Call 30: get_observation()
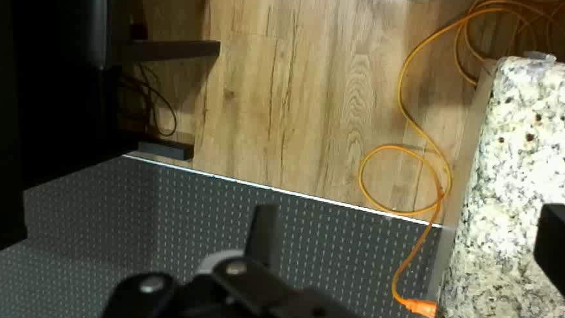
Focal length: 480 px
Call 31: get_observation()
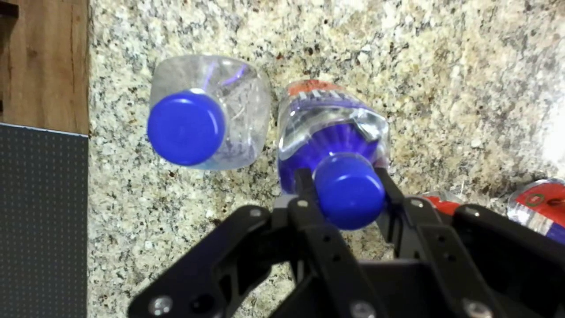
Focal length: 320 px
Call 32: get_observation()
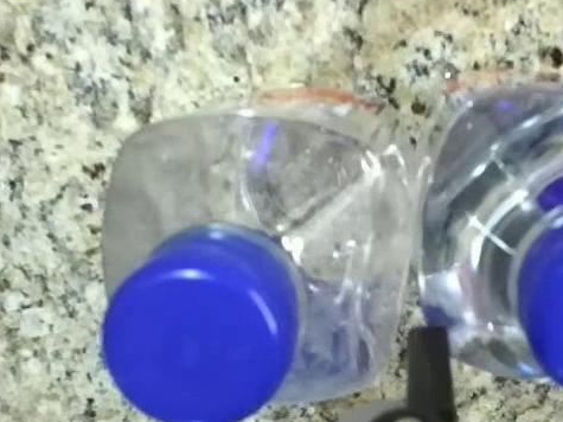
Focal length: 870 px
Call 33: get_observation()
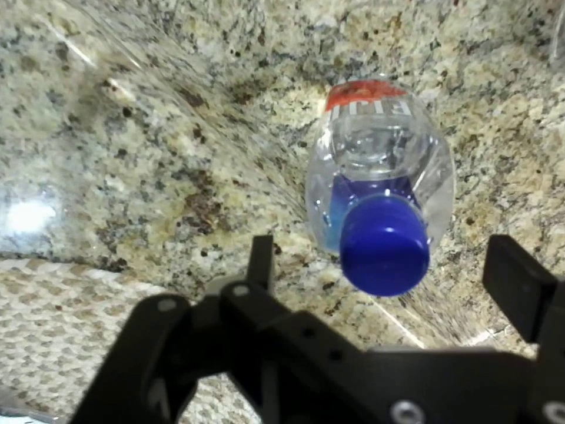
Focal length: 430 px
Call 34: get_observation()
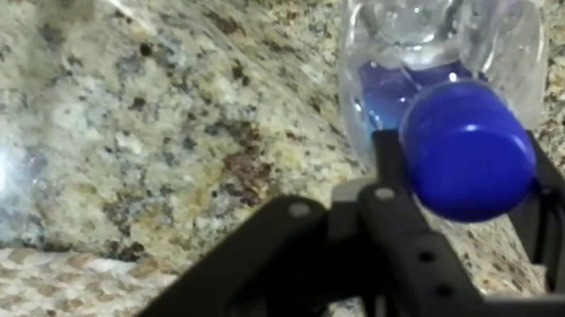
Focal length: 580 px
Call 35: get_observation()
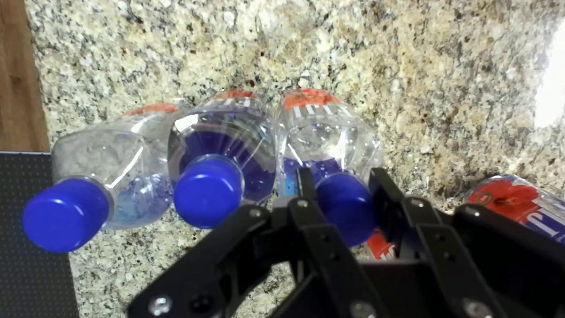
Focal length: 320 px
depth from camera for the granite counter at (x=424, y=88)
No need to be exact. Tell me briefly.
Looks like 0.3 metres.
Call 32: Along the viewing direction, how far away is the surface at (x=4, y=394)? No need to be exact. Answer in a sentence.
It's about 0.3 metres away.
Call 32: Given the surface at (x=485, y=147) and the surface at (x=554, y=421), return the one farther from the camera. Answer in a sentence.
The surface at (x=554, y=421) is farther.
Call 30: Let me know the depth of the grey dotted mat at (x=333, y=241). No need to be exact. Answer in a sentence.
That's 1.4 metres.
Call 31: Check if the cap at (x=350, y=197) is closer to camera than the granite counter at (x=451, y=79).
Yes
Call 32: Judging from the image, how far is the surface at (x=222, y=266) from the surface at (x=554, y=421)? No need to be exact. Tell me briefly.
roughly 0.2 metres
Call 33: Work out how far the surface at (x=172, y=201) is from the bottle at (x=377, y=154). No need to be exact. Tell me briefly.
Just about 0.1 metres.
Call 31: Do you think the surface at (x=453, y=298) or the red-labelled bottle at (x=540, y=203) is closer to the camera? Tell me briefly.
The surface at (x=453, y=298), I think.
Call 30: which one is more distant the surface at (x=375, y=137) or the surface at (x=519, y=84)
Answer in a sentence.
The farther one is the surface at (x=375, y=137).
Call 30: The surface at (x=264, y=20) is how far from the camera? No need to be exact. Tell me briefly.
About 1.3 metres from the camera.
